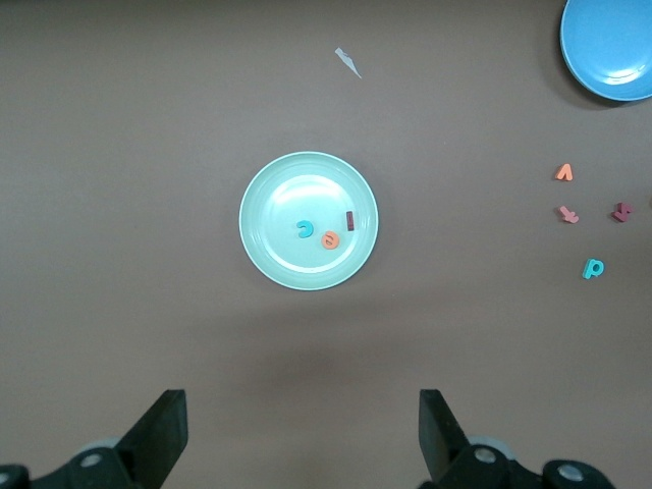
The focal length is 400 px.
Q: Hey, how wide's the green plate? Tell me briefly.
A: About 19.7 cm.
